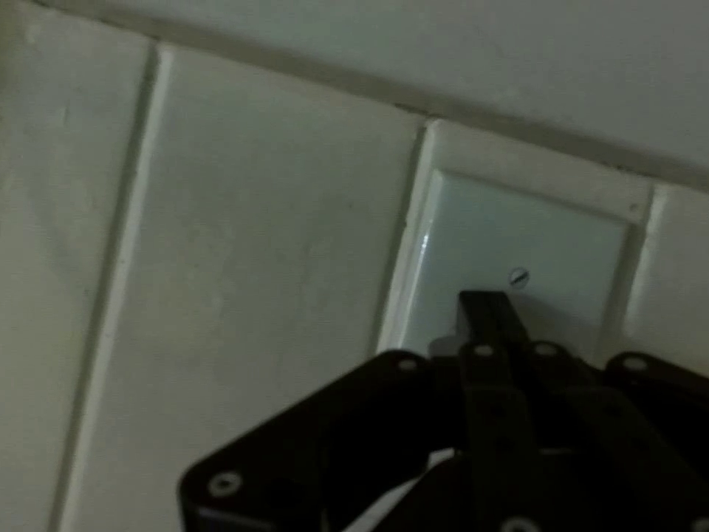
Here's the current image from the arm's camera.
Q1. Give me the direct distance from the spot at column 282, row 255 to the spot at column 142, row 118. I need it in mm.
A1. About 56 mm, straight-line.

Q2. Give me the direct distance from the spot at column 594, row 329 to the spot at column 540, row 134. I need it in mm.
A2. About 67 mm, straight-line.

Q3. Give me the direct distance from the spot at column 224, row 453 to the spot at column 607, row 165. I need it in mm.
A3. About 149 mm, straight-line.

Q4. In this picture, how far from the camera is the spot at column 69, row 143 in mm?
A4. Approximately 158 mm.

Q5. I'd like the distance from the camera to the spot at column 594, row 329. I need it in mm.
A5. 178 mm.

